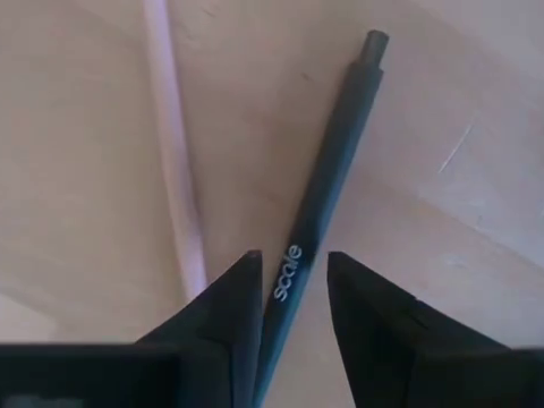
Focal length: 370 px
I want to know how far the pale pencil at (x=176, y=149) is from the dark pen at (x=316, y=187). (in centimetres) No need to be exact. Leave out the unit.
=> 4
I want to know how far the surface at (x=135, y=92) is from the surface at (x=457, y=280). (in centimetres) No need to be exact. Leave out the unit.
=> 12
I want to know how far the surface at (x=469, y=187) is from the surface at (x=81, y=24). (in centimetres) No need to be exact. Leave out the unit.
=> 12
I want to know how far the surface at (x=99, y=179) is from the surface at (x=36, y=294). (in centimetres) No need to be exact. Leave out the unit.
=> 5
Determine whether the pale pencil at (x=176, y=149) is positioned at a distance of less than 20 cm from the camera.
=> yes
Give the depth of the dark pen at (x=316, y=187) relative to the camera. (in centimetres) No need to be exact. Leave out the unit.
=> 11
